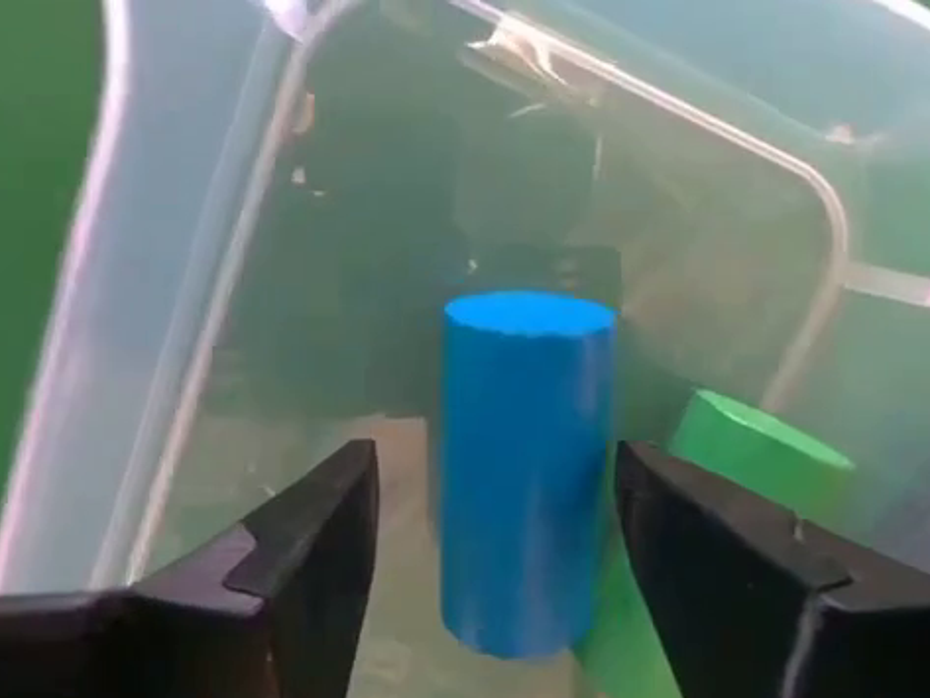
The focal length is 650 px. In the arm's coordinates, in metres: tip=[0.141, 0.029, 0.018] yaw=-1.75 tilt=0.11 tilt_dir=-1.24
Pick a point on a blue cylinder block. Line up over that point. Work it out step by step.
Blue cylinder block: pixel (525, 463)
Where the gripper would land: (506, 465)
Offset right in the picture: about 0.004 m
Offset up in the picture: about 0.001 m
Picture right, in the arm's axes = (cos(yaw), sin(yaw)) = (cos(-1.75), sin(-1.75)) = (-0.178, -0.984)
Picture up, in the arm's axes = (-sin(yaw), cos(yaw)) = (0.984, -0.178)
Move = offset right * picture right + offset up * picture up = 0.004 * (-0.178, -0.984) + 0.001 * (0.984, -0.178) = (0.000, -0.004) m
Target = tip + move = (0.141, 0.029) + (0.000, -0.004) = (0.141, 0.025) m
Length of the move = sqrt(0.000^2 + (-0.004)^2) = 0.004 m
Lined up before moving (within 0.02 m)? 0.004 < 0.02, so yes
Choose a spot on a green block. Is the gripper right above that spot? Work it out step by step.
Green block: pixel (752, 457)
Where the gripper would land: (506, 465)
Offset right in the picture: about 0.046 m
Offset up in the picture: about -0.001 m
Picture right, in the arm's axes = (cos(yaw), sin(yaw)) = (cos(-1.75), sin(-1.75)) = (-0.178, -0.984)
Picture up, in the arm's axes = (-sin(yaw), cos(yaw)) = (0.984, -0.178)
Move = offset right * picture right + offset up * picture up = 0.046 * (-0.178, -0.984) + (-0.001) * (0.984, -0.178) = (-0.009, -0.045) m
Target = tip + move = (0.141, 0.029) + (-0.009, -0.045) = (0.132, -0.016) m
Length of the move = sqrt((-0.009)^2 + (-0.045)^2) = 0.046 m
Lined up (within 0.02 m)? 0.046 >= 0.02, so no
